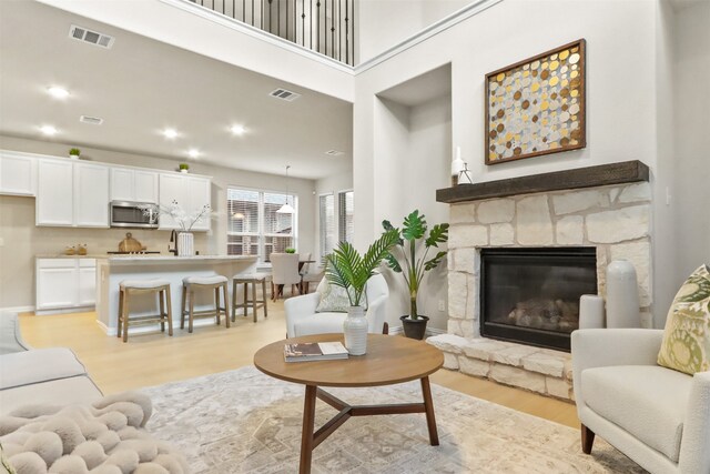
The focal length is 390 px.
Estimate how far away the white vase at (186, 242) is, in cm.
507.4
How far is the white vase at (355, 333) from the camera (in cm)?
192.5
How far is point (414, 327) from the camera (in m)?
3.967
